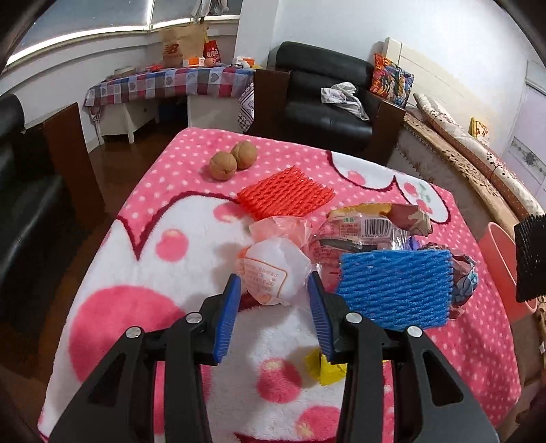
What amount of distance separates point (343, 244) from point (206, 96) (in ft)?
4.102

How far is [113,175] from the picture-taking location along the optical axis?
38.50 inches

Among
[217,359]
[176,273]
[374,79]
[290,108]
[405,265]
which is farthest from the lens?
[374,79]

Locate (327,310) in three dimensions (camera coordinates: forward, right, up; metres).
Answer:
(0.084, 0.023, -0.037)

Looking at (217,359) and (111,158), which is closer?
(217,359)

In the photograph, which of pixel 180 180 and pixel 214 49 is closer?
pixel 180 180

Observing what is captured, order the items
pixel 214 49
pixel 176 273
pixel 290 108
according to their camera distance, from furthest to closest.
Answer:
pixel 214 49 > pixel 290 108 > pixel 176 273

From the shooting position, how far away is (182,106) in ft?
4.687

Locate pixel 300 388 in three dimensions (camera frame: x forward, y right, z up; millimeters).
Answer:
(102, 17, -103)

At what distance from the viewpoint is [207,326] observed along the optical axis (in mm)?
75

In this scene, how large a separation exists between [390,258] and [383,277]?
15mm

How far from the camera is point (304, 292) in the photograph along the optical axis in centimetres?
12.3

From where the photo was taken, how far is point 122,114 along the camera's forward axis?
1.049 meters

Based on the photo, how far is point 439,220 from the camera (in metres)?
0.260

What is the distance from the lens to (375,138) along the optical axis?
1.076 meters

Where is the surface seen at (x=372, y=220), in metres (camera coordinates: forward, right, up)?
(0.156, 0.079, 0.003)

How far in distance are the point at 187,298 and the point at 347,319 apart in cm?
11.0

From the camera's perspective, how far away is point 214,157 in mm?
221

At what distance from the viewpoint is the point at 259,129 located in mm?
1109

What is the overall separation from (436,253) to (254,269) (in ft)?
0.423

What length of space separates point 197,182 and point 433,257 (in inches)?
9.16

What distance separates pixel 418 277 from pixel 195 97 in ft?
4.409

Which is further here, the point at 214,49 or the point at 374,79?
the point at 214,49
